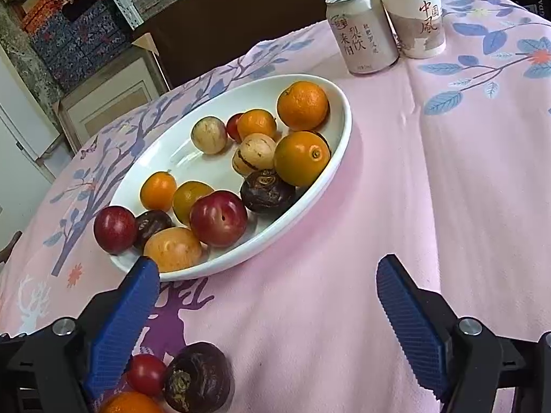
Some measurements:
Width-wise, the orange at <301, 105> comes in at 2 inches.
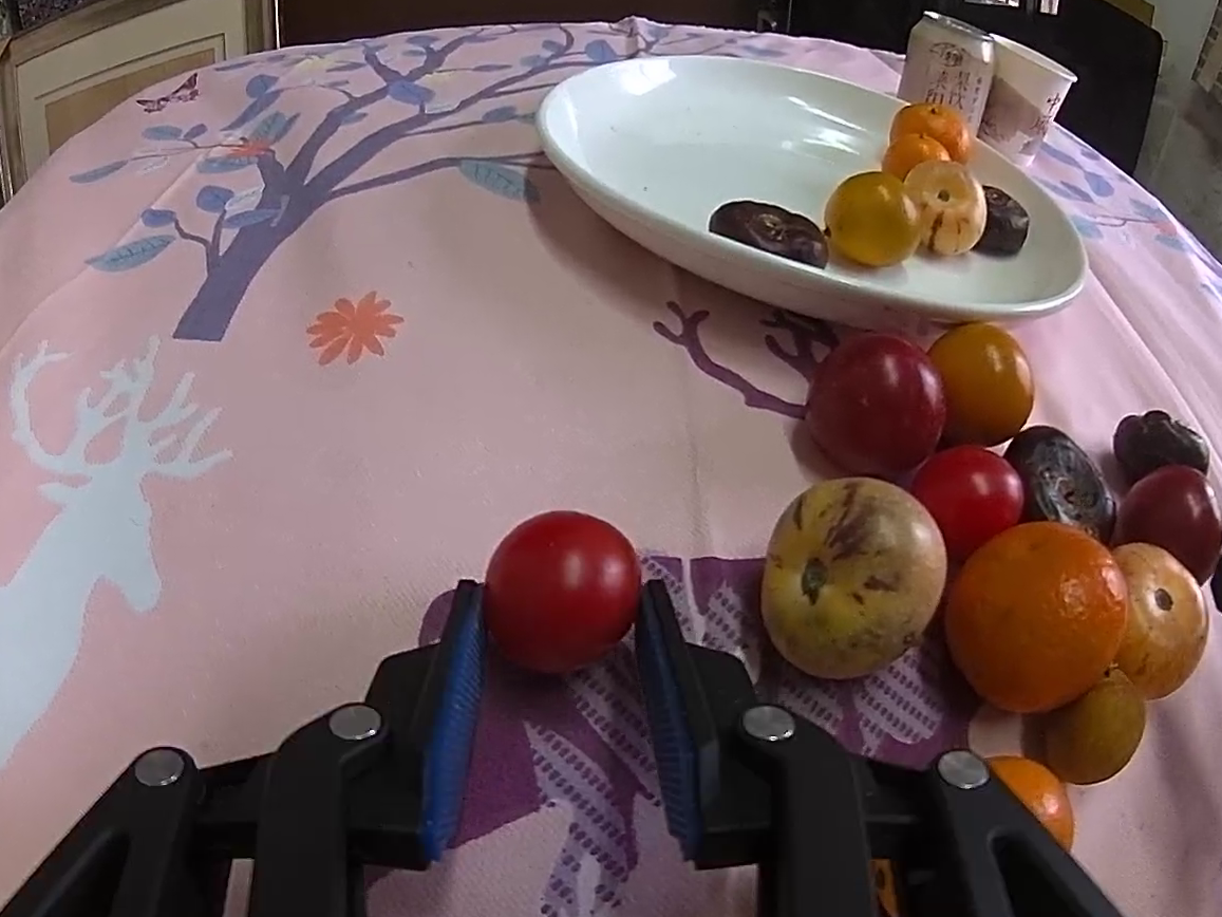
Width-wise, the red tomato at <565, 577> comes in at 1 inch.
